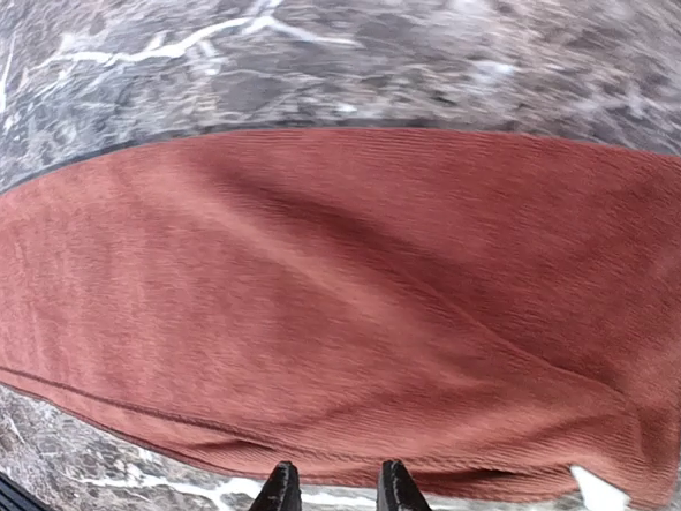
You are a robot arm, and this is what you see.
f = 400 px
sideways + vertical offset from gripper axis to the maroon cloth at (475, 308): Right by 4.8 cm, up by 2.0 cm
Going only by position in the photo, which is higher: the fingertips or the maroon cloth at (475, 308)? The maroon cloth at (475, 308)
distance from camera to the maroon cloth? 13.2 cm
